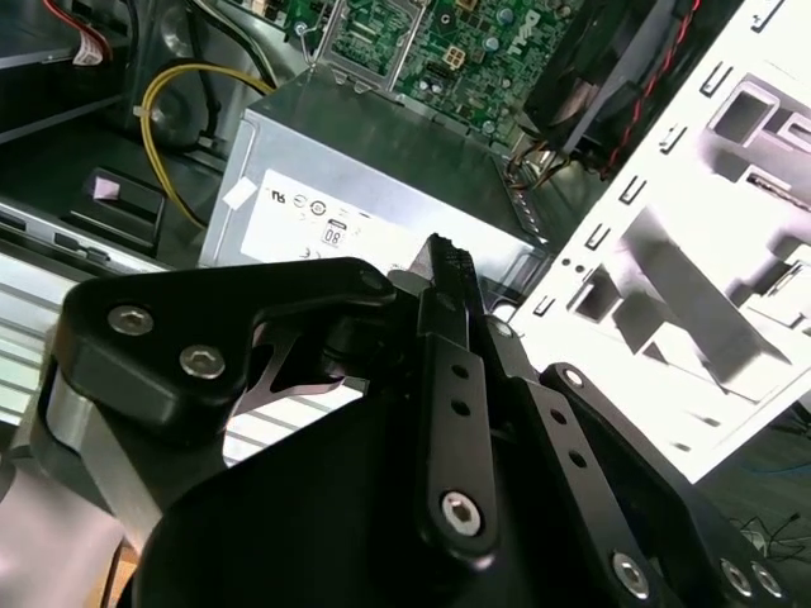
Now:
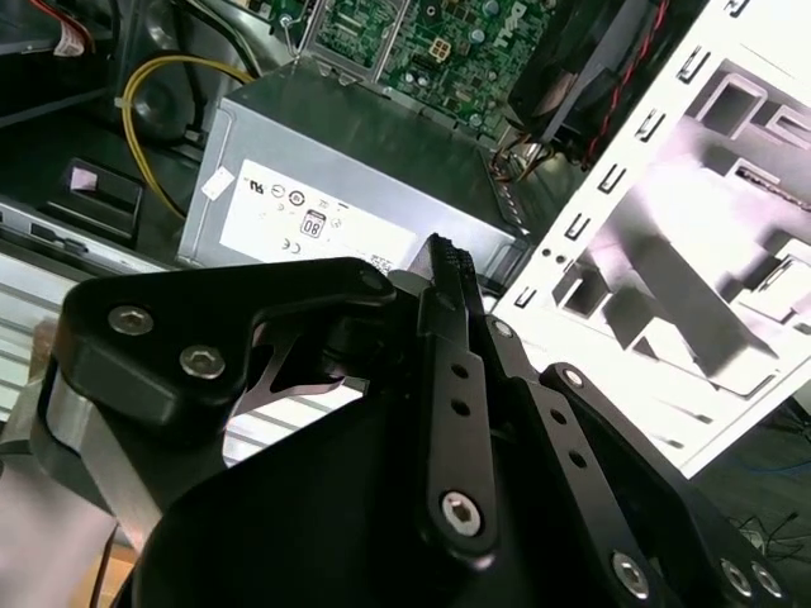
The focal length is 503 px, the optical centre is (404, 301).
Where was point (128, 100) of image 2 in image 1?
[146, 109]
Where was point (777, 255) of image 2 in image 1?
[786, 260]
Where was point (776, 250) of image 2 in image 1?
[785, 255]
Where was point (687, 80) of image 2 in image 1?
[709, 94]
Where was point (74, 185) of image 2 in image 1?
[97, 195]
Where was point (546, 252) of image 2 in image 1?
[566, 262]
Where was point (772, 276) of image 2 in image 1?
[781, 282]
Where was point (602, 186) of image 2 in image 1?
[623, 198]
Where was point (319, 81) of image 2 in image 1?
[335, 89]
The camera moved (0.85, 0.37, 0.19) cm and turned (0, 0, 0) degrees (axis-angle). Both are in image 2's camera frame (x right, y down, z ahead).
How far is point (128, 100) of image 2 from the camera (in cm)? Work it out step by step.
Match in image 1: (146, 109)
Lens distortion: small
With the camera's turn undone = (146, 109) rotated by (0, 0, 0) degrees = (146, 109)
Disparity in x = 146 - 128 = 18 px
Pixels from centre = 146 - 404 = -258 px
Depth = (focal length * move right - pixels from centre * move ahead) / disparity = (503 * 0.85 - (-258) * 0.19) / 18 = (427.55 - (-49.02)) / 18 = 476.57 / 18 = 26.5 cm
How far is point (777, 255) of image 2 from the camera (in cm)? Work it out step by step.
Match in image 1: (786, 260)
Lens distortion: small
With the camera's turn undone = (786, 260) rotated by (0, 0, 0) degrees = (786, 260)
Disparity in x = 786 - 777 = 9 px, too small to triangulate
Depth by eye ≈ 37.0 cm
